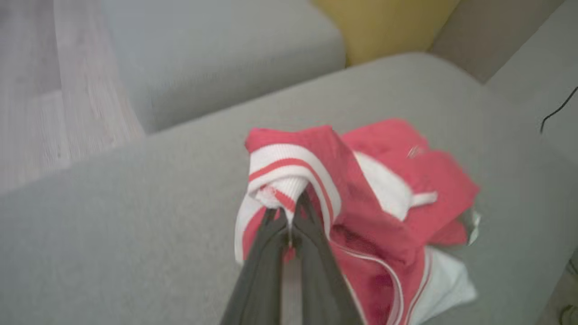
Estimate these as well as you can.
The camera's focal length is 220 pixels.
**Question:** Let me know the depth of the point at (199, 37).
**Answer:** I'd say 489 millimeters.

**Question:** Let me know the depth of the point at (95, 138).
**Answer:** I'd say 733 millimeters.

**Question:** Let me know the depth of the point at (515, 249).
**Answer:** I'd say 305 millimeters.

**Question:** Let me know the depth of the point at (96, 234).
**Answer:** I'd say 240 millimeters.

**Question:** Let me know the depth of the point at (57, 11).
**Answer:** I'd say 1098 millimeters.

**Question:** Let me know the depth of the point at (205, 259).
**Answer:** I'd say 237 millimeters.

